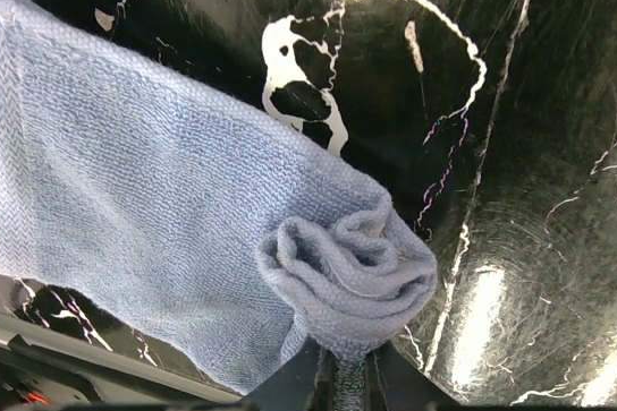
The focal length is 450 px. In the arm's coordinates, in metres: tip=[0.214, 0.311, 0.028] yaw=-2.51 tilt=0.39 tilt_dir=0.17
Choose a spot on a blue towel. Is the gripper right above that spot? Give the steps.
Blue towel: pixel (150, 194)
Where the gripper would land: (369, 288)
Error right in the picture ≈ -0.067 m
Error up in the picture ≈ 0.038 m
Picture right, in the arm's axes = (cos(yaw), sin(yaw)) = (cos(-2.51), sin(-2.51)) = (-0.807, -0.590)
Picture up, in the arm's axes = (-sin(yaw), cos(yaw)) = (0.590, -0.807)
Move = error right × picture right + error up × picture up = -0.067 × (-0.807, -0.590) + 0.038 × (0.590, -0.807) = (0.076, 0.009) m
New position = tip + move = (0.214, 0.311) + (0.076, 0.009) = (0.290, 0.320) m
Length of the move = √(0.076² + 0.009²) = 0.077 m
Lined up (within 0.02 m)? 0.077 ≥ 0.02, so no
